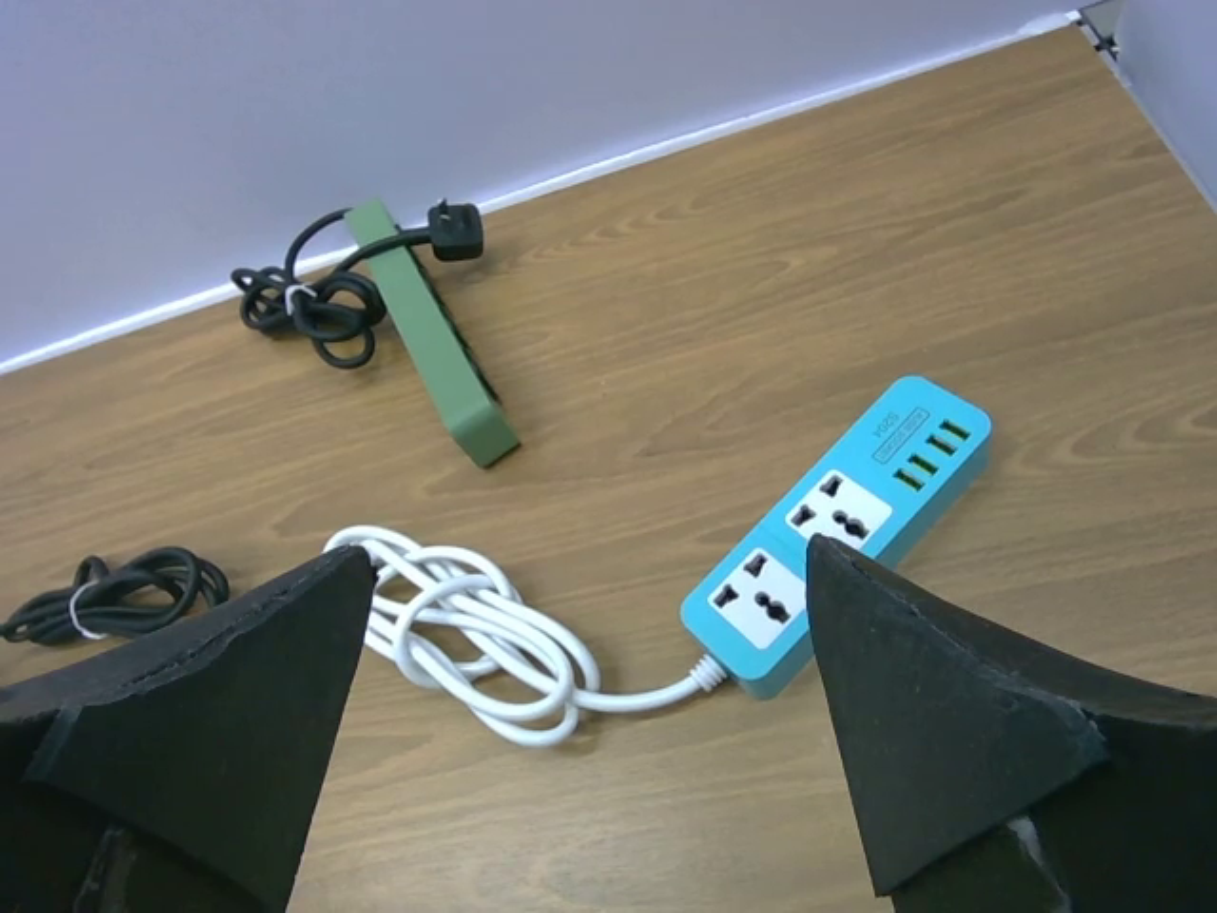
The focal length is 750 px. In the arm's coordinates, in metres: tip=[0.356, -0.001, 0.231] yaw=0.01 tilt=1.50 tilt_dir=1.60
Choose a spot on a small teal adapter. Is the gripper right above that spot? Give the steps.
Small teal adapter: at (871, 495)
Spot straight below the gripper: (766, 782)
Error right in the picture ≈ 0.065 m
Error up in the picture ≈ 0.104 m
Picture right, in the arm's axes = (cos(yaw), sin(yaw)) = (cos(0.01), sin(0.01)) = (1.000, 0.010)
Picture up, in the arm's axes = (-sin(yaw), cos(yaw)) = (-0.010, 1.000)
Move = error right × picture right + error up × picture up = 0.065 × (1.000, 0.010) + 0.104 × (-0.010, 1.000) = (0.064, 0.105) m
New position = tip + move = (0.356, -0.001) + (0.064, 0.105) = (0.420, 0.104) m
Distance to move = √(0.064² + 0.105²) = 0.123 m
Lined up (within 0.02 m)? 0.123 ≥ 0.02, so no
